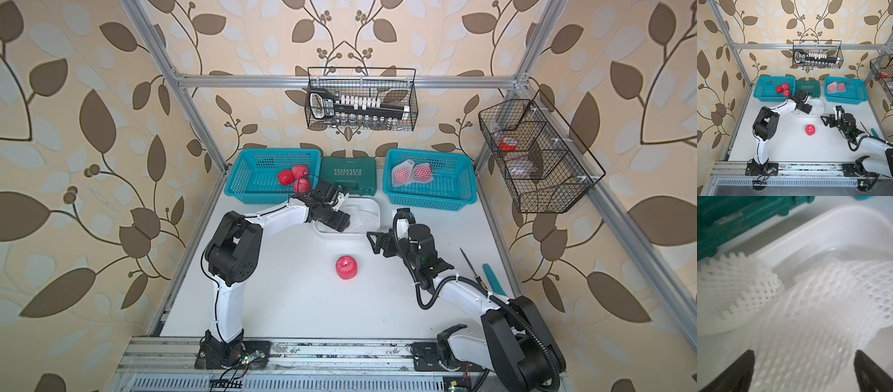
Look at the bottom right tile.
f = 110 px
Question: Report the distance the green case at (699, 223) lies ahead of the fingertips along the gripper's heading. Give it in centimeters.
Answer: 8.7

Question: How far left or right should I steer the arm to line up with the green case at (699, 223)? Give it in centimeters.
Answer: left by 12.3

